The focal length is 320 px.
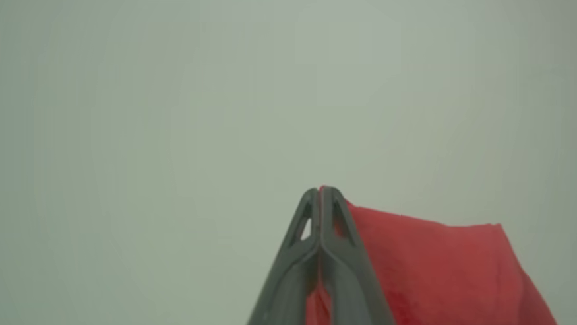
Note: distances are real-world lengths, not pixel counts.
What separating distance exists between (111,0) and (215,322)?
43.2 centimetres

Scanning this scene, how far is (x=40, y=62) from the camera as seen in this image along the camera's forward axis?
420mm

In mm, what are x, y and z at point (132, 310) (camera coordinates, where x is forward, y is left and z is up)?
(386, 190, -180)

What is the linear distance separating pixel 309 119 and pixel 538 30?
39.9cm

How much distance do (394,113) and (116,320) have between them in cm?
45.4

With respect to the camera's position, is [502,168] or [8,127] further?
[502,168]

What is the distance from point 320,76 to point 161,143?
22.7 centimetres

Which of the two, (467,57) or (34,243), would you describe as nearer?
(34,243)

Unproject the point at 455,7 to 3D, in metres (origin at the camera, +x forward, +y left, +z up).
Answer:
(0.463, -0.248, 0.230)

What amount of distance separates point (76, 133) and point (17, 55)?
119 mm

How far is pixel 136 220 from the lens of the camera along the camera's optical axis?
0.407m

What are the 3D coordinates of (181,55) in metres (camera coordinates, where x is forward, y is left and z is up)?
(0.440, 0.139, 0.139)

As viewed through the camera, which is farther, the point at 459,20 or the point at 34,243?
the point at 459,20

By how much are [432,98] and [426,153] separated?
0.274 feet

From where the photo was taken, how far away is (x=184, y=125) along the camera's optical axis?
430 millimetres

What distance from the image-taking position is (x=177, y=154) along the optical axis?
425 millimetres

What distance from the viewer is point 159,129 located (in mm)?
427

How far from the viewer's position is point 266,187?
0.416 metres

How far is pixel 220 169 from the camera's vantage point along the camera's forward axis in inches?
16.27

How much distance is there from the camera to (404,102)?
0.460 meters

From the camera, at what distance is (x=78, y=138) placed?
0.415 metres
